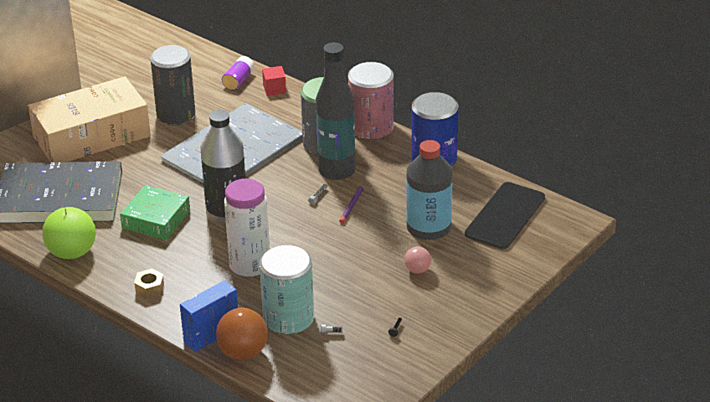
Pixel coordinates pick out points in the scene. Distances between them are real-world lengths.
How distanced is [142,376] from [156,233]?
1.02 metres

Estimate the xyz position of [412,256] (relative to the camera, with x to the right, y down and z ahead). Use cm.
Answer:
(8.5, 8.2, 249.8)

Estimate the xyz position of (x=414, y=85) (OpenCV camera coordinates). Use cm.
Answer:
(15.4, -30.0, 440.2)

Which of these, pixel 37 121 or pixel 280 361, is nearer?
pixel 280 361

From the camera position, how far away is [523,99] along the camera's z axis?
14.254 ft

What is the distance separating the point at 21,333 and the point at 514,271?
4.939 ft

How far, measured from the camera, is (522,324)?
3662 millimetres

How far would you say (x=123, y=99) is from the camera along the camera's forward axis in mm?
2786

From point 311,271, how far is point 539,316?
4.560 feet

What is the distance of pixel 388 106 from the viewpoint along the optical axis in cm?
276.6

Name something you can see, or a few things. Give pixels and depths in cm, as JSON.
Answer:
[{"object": "jar", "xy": [246, 225], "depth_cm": 245.5}, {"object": "pen", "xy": [351, 204], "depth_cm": 264.4}]

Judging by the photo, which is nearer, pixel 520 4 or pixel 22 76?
pixel 22 76

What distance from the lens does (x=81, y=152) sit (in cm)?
276.2

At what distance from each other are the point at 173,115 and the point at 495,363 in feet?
3.52

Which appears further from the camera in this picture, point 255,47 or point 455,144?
point 255,47

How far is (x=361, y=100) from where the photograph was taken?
9.010 ft

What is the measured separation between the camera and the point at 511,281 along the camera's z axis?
98.56 inches

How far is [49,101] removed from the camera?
2.78 meters
